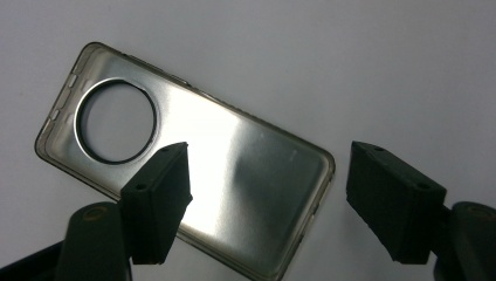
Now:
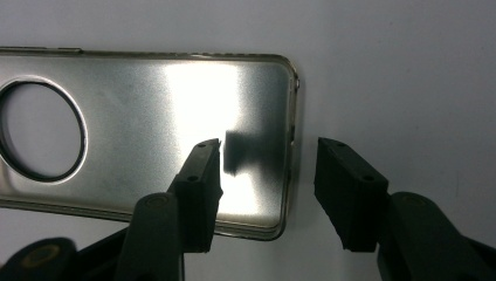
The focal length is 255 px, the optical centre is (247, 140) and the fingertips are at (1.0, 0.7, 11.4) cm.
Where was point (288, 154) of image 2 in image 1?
[304, 223]
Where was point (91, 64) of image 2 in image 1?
[190, 96]
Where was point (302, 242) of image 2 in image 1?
out of view
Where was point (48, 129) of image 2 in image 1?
[124, 122]
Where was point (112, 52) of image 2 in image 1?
[211, 95]
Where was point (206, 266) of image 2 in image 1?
out of view
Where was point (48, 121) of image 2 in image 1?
[128, 117]
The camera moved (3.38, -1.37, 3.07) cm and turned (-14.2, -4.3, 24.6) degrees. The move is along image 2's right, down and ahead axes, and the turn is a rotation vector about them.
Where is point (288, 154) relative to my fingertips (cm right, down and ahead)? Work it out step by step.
In image 1: (304, 223)
Lens distortion: small
With the camera's turn undone = (304, 223) rotated by (14.2, 4.3, -24.6) degrees = (338, 126)
Shift in x = 338 - 288 = 50 px
Pixels from centre = 338 - 247 = 91 px
Depth = (focal length * move right - pixels from centre * move ahead) / shift = (255 * 3.38 - 91 * 3.07) / 50 = (861.9 - 279.37) / 50 = 582.53 / 50 = 11.7 cm
Right of the camera = (x - centre x) * depth / focal length = (288 - 247) * 11.7 / 255 = 1.9 cm
Down from the camera = (y - centre y) * depth / focal length = (154 - 140) * 11.7 / 255 = 0.6 cm
From the fingertips = (right, down, depth) - fingertips = (1.9, 0.6, 11.7) - (1.0, 0.7, 11.4) = (0.9, -0.1, 0.3) cm
Between the fingers? yes
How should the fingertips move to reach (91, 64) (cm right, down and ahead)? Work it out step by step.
In image 1: (190, 96)
Lens distortion: small
With the camera's turn undone = (190, 96) rotated by (14.2, 4.3, -24.6) degrees = (179, 56)
Shift in x = 179 - 91 = 88 px
Pixels from centre = 179 - 247 = -68 px
Depth = (focal length * move right - pixels from centre * move ahead) / shift = (255 * 3.38 - (-68) * 3.07) / 88 = (861.9 - (-208.76)) / 88 = 1070.66 / 88 = 12.2 cm
Right of the camera ≈ -7.6 cm
Down from the camera ≈ -3.7 cm
From the fingertips = (right, down, depth) - fingertips = (-7.6, -3.7, 12.2) - (1.0, 0.7, 11.4) = (-8.6, -4.4, 0.8) cm
Between the fingers? no
